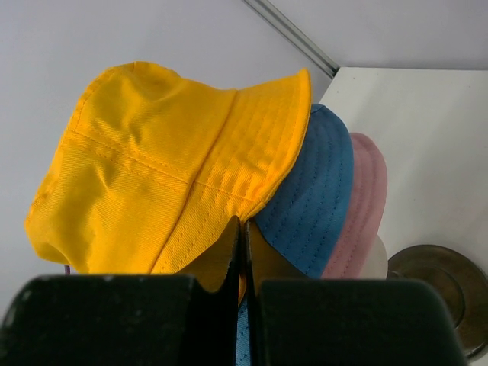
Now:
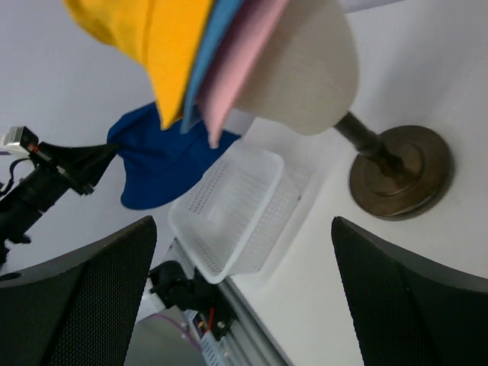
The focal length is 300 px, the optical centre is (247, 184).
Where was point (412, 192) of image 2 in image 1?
hidden
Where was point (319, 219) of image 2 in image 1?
hidden
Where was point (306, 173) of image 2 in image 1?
hidden
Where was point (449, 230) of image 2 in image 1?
out of view
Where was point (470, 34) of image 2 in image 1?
out of view
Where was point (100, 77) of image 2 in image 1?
hidden
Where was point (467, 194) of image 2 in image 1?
out of view
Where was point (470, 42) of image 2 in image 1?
out of view
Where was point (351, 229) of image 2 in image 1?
on the gripper
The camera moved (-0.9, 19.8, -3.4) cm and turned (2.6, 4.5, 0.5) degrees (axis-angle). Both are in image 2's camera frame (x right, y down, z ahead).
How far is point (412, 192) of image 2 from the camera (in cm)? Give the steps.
Match in image 1: hidden, so can't triangulate
Estimated depth ≈ 41.4 cm
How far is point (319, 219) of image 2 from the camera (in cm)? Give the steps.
Match in image 1: hidden, so can't triangulate
Estimated depth ≈ 54.6 cm
